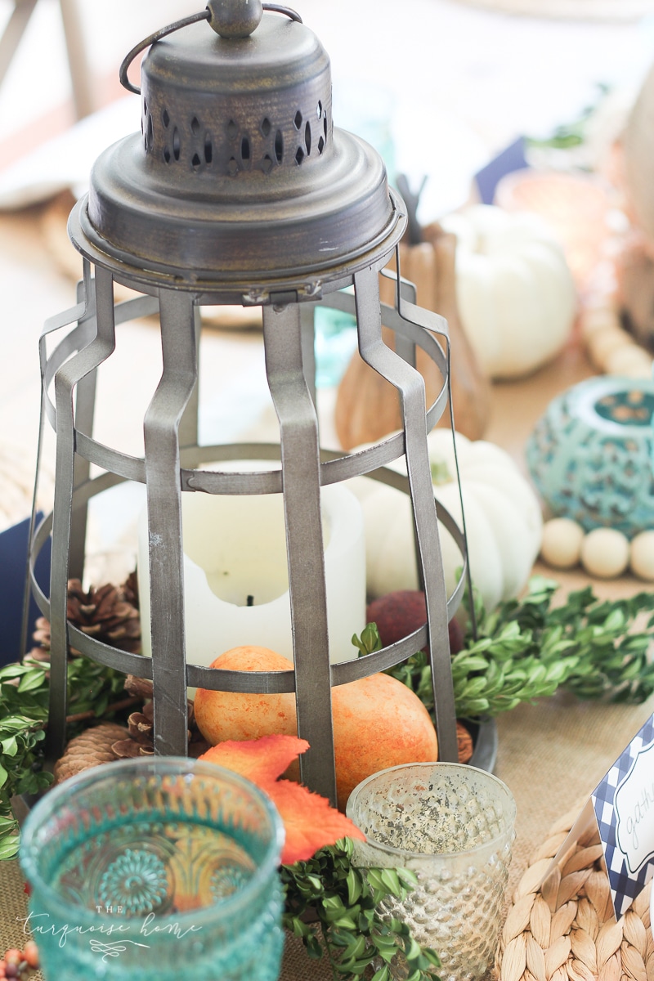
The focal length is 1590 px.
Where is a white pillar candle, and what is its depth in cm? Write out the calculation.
Pixel: (258, 572)
Edges: (138, 580), (364, 566)
Apparent size = sqrt((364 - 138)**2 + (580 - 566)**2) = 226 px
True size ~ 9.3 cm
Distance from the camera = focal length * true size / apparent size = 1590 * 9.3 / 226 = 65.4 cm
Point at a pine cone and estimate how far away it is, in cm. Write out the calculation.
Pixel: (98, 617)
Edges: (33, 633), (136, 608)
Apparent size = sqrt((136 - 33)**2 + (633 - 608)**2) = 106 px
True size ~ 4.5 cm
Distance from the camera = focal length * true size / apparent size = 1590 * 4.5 / 106 = 67.5 cm
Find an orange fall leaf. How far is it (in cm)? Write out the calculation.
Pixel: (285, 793)
Edges: (235, 740), (333, 844)
Apparent size = sqrt((333 - 235)**2 + (844 - 740)**2) = 143 px
True size ~ 4.8 cm
Distance from the camera = focal length * true size / apparent size = 1590 * 4.8 / 143 = 53.4 cm
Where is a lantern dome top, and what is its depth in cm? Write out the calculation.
Pixel: (237, 171)
Edges: (105, 153), (399, 200)
Apparent size = sqrt((399 - 105)**2 + (200 - 153)**2) = 298 px
True size ~ 10.1 cm
Distance from the camera = focal length * true size / apparent size = 1590 * 10.1 / 298 = 53.9 cm
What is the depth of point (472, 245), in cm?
97.3
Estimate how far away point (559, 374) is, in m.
1.00
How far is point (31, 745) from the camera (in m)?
0.61
